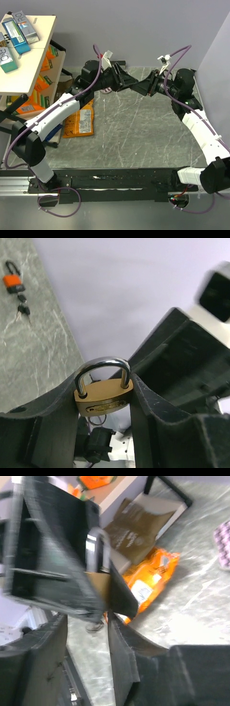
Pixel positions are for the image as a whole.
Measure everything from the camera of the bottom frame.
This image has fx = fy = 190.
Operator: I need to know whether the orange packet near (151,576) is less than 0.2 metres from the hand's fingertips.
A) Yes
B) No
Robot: B)
